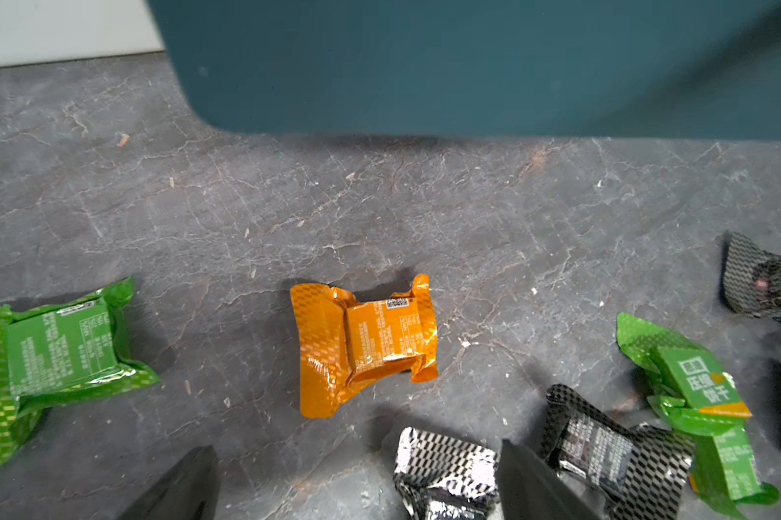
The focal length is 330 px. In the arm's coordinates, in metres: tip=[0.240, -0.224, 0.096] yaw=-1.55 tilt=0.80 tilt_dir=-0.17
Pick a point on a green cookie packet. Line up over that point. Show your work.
Green cookie packet: pixel (46, 357)
Where the gripper would land: (321, 436)
Error right in the image ≈ -0.128 m
Error up in the image ≈ 0.036 m
Image right, in the arm's axes = (cos(yaw), sin(yaw)) = (cos(-1.55), sin(-1.55)) = (0.021, -1.000)
Image up, in the arm's axes = (-sin(yaw), cos(yaw)) = (1.000, 0.021)
Move = error right × image right + error up × image up = -0.128 × (0.021, -1.000) + 0.036 × (1.000, 0.021) = (0.033, 0.129) m
New position = tip + move = (0.240, -0.224) + (0.033, 0.129) = (0.273, -0.095) m
Length of the move = √(0.033² + 0.129²) = 0.133 m
Lined up before the move (within 0.02 m)? 0.133 ≥ 0.02, so no
